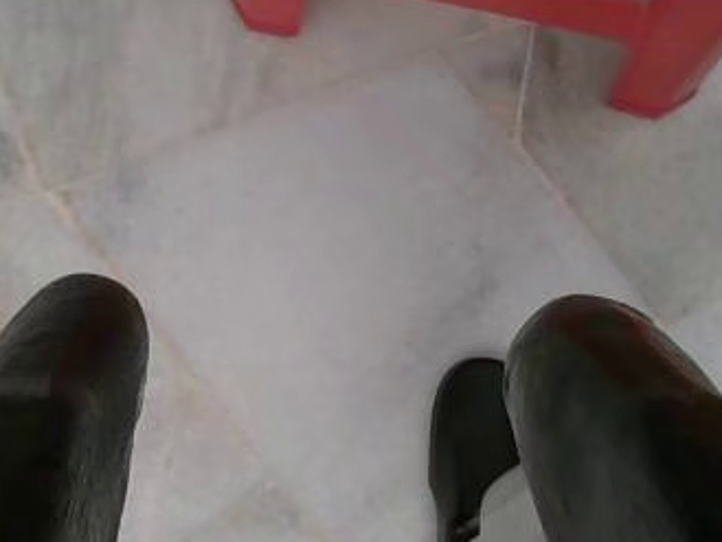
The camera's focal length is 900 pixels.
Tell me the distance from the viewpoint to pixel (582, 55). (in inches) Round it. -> 27
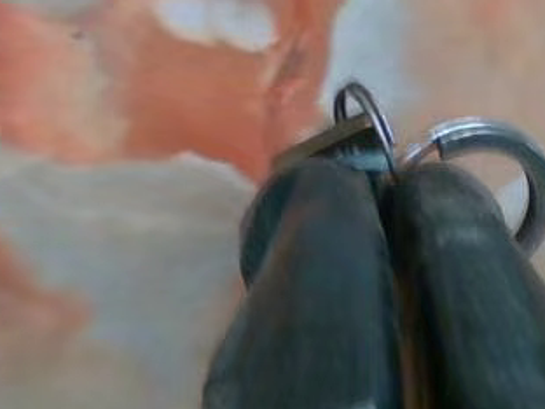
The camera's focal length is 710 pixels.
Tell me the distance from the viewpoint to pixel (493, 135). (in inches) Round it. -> 6
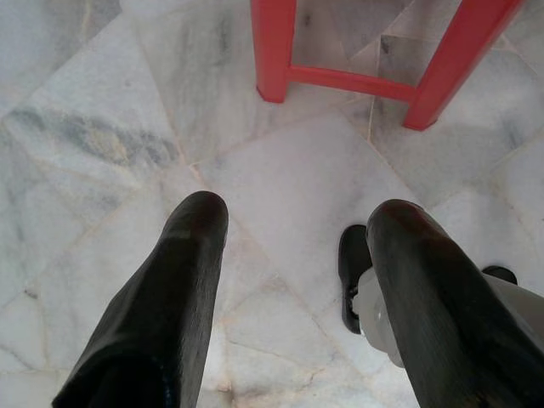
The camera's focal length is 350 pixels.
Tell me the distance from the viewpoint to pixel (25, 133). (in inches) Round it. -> 29
